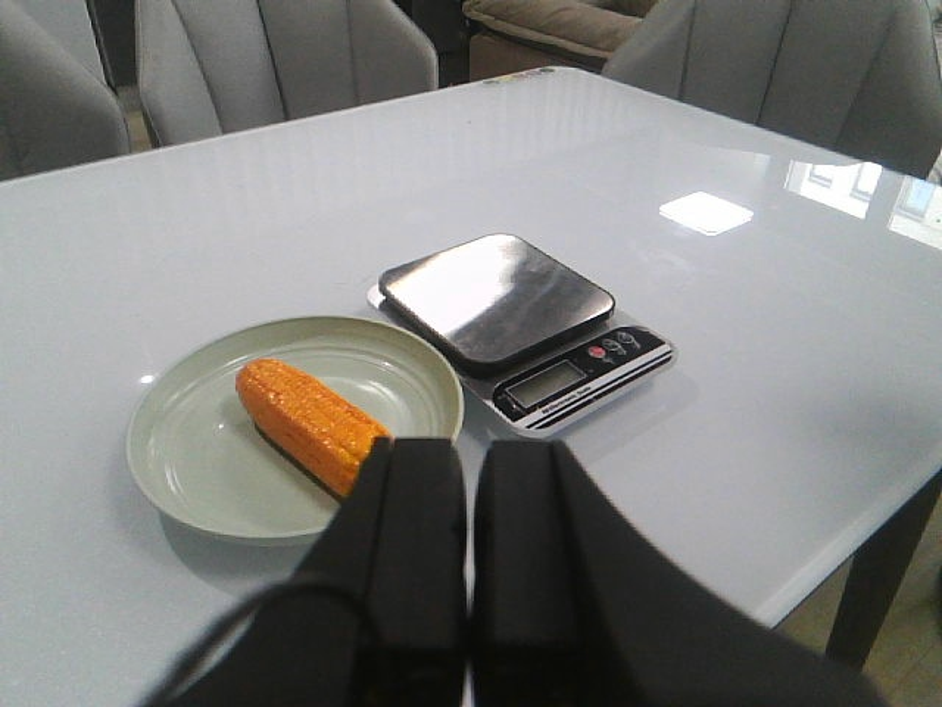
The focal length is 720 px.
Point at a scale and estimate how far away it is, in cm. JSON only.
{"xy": [535, 338], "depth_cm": 49.0}
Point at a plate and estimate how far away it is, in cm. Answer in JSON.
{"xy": [200, 460], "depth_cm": 42.8}
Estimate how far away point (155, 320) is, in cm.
57.1
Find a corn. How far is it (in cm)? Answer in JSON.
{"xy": [326, 433], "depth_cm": 39.7}
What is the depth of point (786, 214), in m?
0.743
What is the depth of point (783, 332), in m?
0.569
